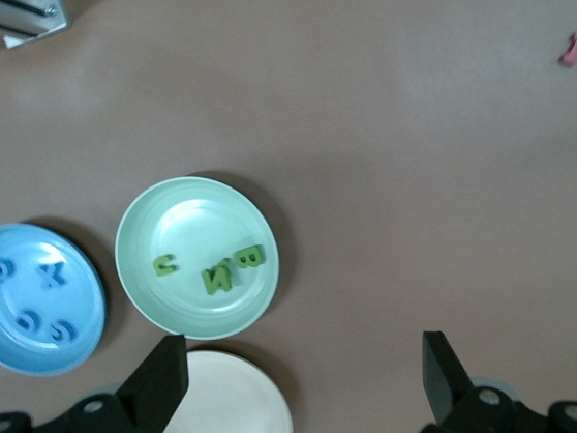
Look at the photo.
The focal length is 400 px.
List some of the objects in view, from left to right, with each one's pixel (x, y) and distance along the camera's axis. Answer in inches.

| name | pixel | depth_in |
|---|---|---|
| blue plate | [53, 304] | 20.2 |
| green letter | [159, 264] | 19.1 |
| mint green plate | [179, 228] | 19.1 |
| green letter | [218, 278] | 18.7 |
| green letter | [252, 256] | 19.0 |

